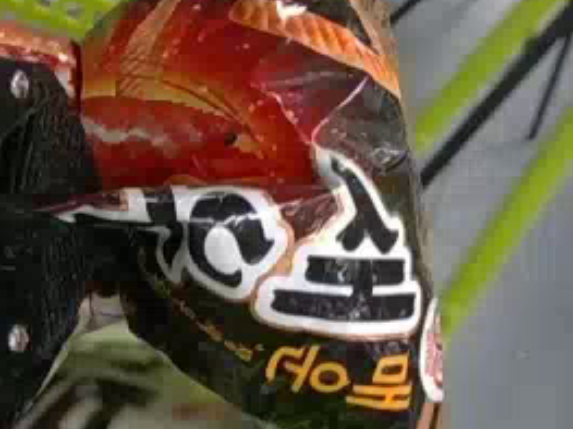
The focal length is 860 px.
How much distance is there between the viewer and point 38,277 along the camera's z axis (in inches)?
5.78

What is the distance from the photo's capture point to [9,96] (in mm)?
145

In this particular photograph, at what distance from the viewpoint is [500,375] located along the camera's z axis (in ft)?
5.473

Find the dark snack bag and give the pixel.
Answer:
(227, 81)

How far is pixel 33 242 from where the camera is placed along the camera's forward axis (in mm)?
146
